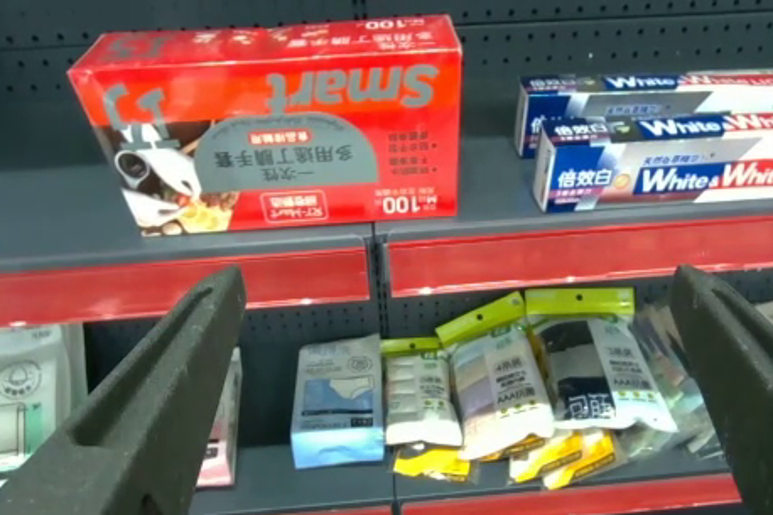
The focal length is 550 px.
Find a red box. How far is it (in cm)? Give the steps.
Location: (281, 127)
Opposite edges: (98, 136), (457, 116)
Apparent size = √((457 - 98)² + (136 - 116)²) = 360 px
Actual size ≈ 23.2 cm
Depth = focal length × actual size / apparent size = 550 × 23.2 / 360 = 35.4 cm
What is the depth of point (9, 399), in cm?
68.0
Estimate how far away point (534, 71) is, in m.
0.619
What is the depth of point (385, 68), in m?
0.337
